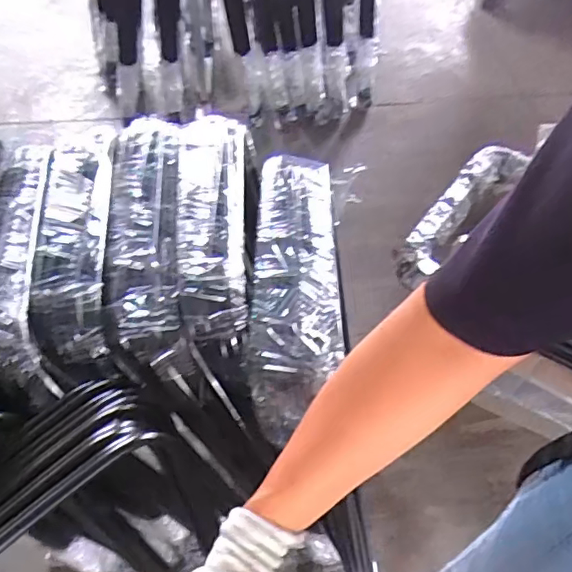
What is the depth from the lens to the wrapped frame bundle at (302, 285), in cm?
53.3
